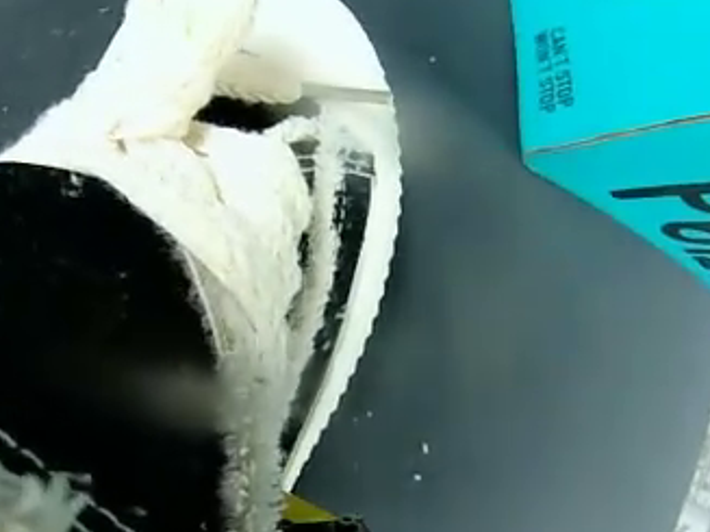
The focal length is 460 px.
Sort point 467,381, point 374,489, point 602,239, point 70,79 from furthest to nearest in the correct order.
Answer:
point 602,239, point 467,381, point 374,489, point 70,79

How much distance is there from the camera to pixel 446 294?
0.668 ft

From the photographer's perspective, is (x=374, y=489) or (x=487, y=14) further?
(x=487, y=14)

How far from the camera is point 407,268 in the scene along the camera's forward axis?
195 millimetres

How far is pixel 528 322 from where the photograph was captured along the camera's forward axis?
229 millimetres

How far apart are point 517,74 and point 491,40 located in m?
0.023

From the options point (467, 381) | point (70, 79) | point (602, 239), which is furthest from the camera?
point (602, 239)

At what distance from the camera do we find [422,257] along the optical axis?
19.8 cm

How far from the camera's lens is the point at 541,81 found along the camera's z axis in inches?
8.39

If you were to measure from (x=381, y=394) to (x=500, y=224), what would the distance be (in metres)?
0.100

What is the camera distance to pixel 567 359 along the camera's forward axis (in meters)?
0.245

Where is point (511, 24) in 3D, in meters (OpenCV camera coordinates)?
(0.100, -0.140, 0.234)

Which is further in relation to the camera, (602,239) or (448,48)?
(602,239)

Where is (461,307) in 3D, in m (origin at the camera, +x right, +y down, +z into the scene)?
(0.050, 0.018, 0.208)

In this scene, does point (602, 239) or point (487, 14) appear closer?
point (487, 14)

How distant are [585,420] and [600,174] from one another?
0.148 meters

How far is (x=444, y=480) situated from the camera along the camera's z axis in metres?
0.206

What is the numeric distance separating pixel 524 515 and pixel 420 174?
0.204 metres

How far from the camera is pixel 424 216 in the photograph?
19.9 cm

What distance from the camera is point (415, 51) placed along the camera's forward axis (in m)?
0.202

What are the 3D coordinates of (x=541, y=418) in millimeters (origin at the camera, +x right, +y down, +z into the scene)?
(111, 80, 237)

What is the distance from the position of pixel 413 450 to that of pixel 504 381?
0.061m
